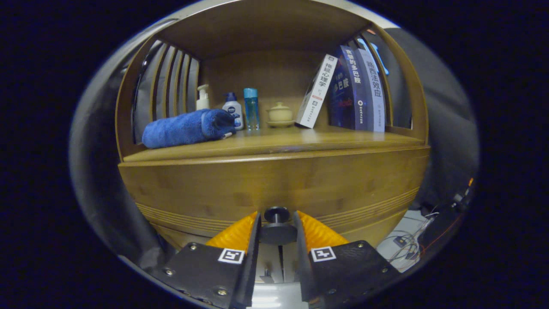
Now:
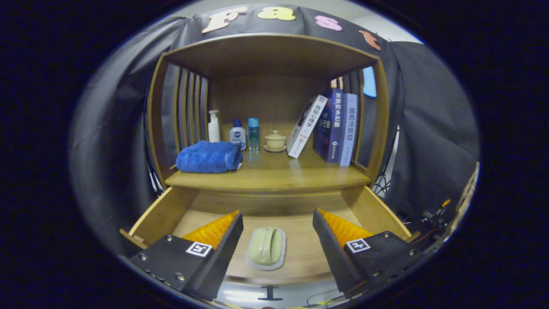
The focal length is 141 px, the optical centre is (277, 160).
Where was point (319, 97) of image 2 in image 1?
[327, 56]
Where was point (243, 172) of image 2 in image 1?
[229, 140]
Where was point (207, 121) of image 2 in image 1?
[196, 100]
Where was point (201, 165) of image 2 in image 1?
[168, 132]
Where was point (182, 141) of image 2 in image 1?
[160, 115]
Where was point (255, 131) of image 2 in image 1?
[253, 103]
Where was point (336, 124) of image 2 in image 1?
[356, 80]
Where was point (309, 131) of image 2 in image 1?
[323, 92]
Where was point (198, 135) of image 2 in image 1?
hidden
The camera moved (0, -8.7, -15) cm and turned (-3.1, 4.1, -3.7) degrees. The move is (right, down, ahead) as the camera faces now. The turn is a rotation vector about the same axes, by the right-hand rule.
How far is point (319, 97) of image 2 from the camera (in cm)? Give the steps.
In image 1: (327, 56)
Lens distortion: too large to triangulate
Estimated depth ≈ 39.5 cm
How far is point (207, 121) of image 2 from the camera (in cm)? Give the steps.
In image 1: (196, 100)
Lens distortion: too large to triangulate
Estimated depth ≈ 50.5 cm
